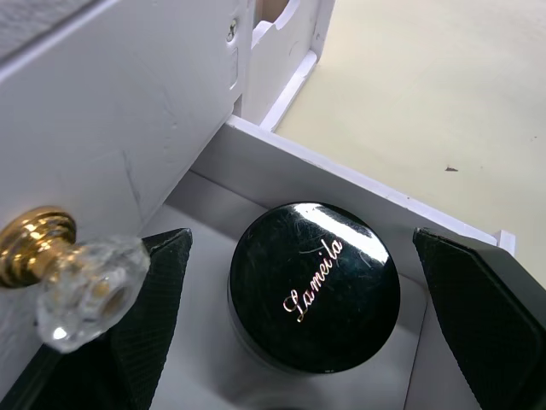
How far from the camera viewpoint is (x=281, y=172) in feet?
0.389

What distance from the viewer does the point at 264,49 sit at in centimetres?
13.0

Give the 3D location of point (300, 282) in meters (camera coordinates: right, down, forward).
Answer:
(0.008, 0.021, 0.088)

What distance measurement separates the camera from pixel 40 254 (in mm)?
53

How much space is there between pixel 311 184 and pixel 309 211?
0.86 inches

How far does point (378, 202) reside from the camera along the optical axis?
10.9 cm

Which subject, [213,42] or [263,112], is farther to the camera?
[263,112]

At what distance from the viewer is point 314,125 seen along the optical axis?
0.632 ft

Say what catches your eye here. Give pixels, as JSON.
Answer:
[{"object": "crystal knob", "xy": [79, 274]}]

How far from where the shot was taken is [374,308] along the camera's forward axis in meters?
0.087

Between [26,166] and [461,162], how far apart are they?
0.197 m

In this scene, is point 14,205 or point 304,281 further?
point 304,281

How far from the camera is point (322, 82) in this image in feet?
0.700

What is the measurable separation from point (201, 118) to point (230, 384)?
0.089 meters

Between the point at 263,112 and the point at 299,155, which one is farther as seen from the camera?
the point at 263,112

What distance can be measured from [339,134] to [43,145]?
0.524 ft

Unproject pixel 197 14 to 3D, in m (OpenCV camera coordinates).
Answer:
(-0.016, -0.040, 0.071)

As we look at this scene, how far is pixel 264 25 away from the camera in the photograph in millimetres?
128
